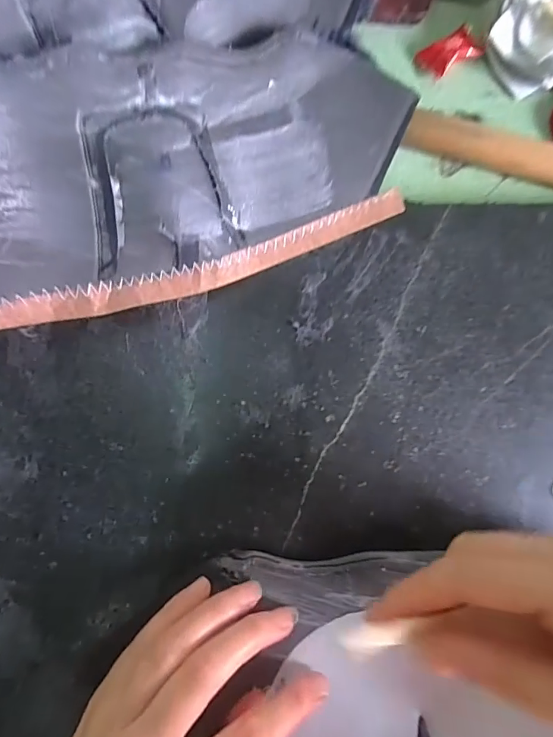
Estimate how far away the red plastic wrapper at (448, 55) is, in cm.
32.3
